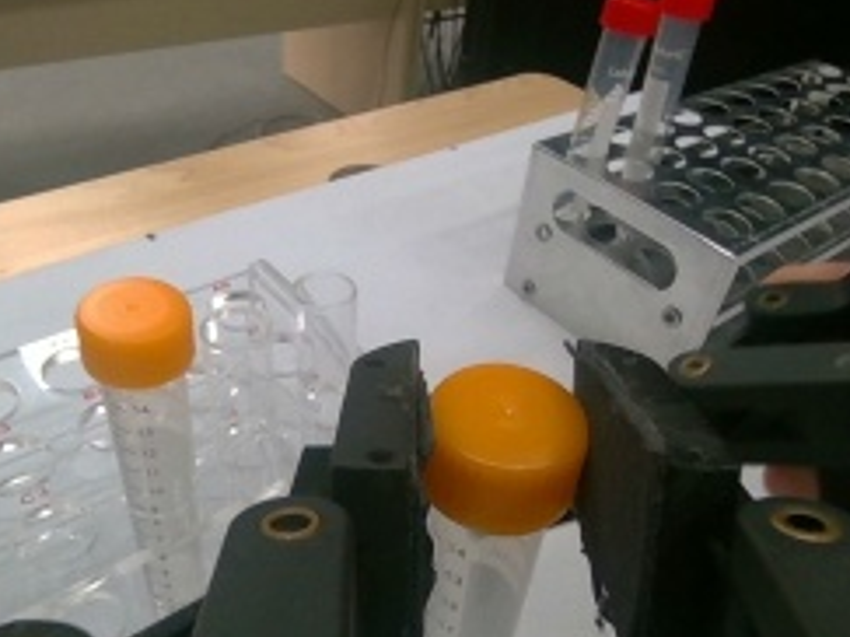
- To avoid crossing, the arm entering from the image's right edge should take which object, the orange cap at pixel (x=134, y=316) or the orange-capped tube at pixel (x=505, y=463)?
[a] the orange-capped tube
[b] the orange cap
- a
- To wedge a folded napkin into the gap between the orange-capped tube at pixel (x=505, y=463) and the orange cap at pixel (x=134, y=316), which side of the orange cap at pixel (x=134, y=316) should it go against, from the camera's view: right or left?
[a] right
[b] left
- a
- If this photo were flipped upside down, would the orange cap at pixel (x=134, y=316) appear above the orange-capped tube at pixel (x=505, y=463)?
[a] yes
[b] no
- b
